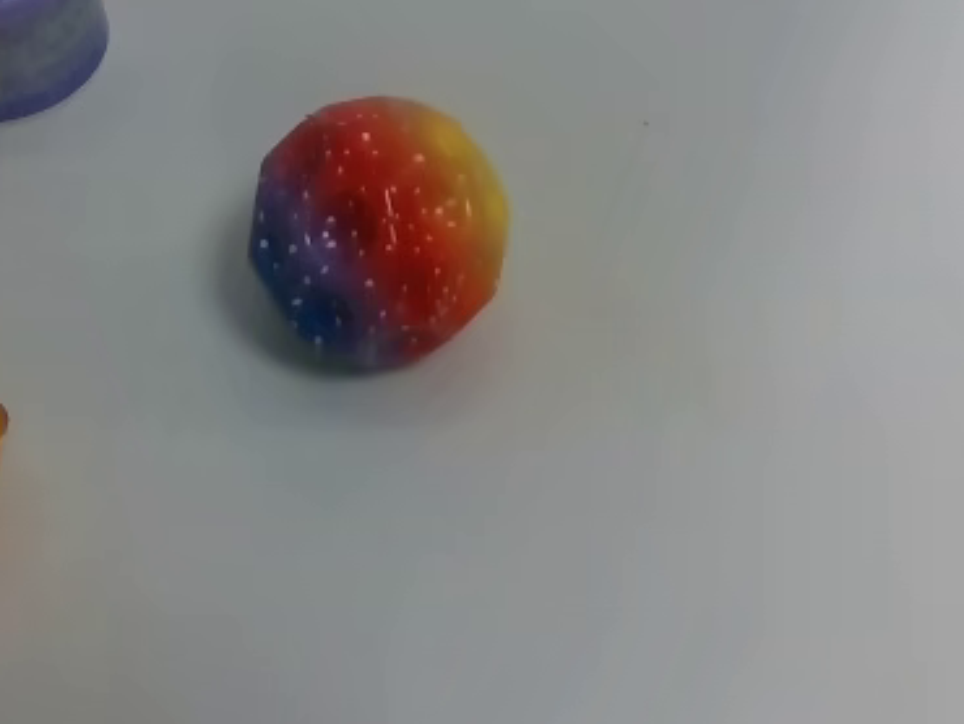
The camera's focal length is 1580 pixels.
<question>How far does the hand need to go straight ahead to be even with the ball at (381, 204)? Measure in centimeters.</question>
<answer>25.8</answer>
